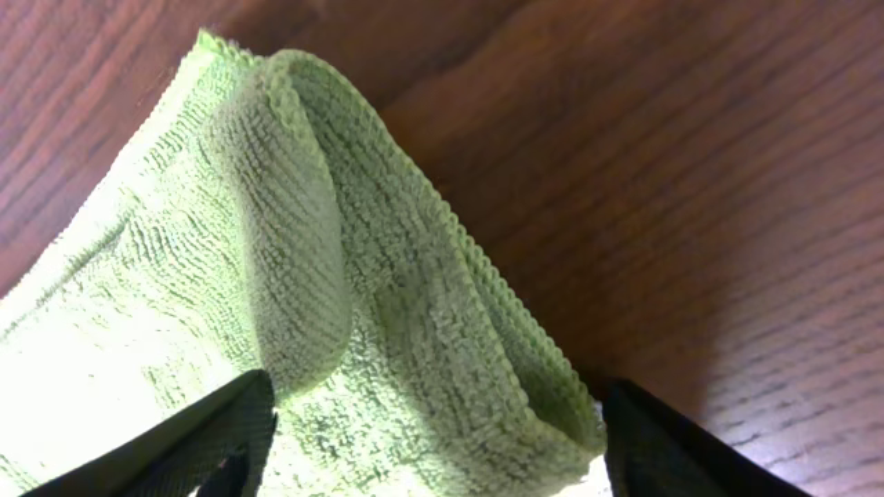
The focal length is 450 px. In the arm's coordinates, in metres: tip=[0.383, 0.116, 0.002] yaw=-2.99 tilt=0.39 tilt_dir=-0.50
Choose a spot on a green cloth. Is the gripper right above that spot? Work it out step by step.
Green cloth: pixel (265, 249)
Going straight down, the gripper lands at: (436, 410)
Gap right in the image ~ -0.030 m
Gap up in the image ~ 0.036 m
Image right, in the arm's axes = (cos(yaw), sin(yaw)) = (cos(-2.99), sin(-2.99)) = (-0.989, -0.151)
Image up, in the arm's axes = (-sin(yaw), cos(yaw)) = (0.151, -0.989)
Move = gap right * image right + gap up * image up = -0.030 * (-0.989, -0.151) + 0.036 * (0.151, -0.989) = (0.035, -0.031) m
Goal = tip + move = (0.383, 0.116) + (0.035, -0.031) = (0.418, 0.085) m
Length of the move = sqrt(0.035**2 + (-0.031)**2) = 0.047 m
Lined up (within 0.02 m)? 0.047 >= 0.02, so no
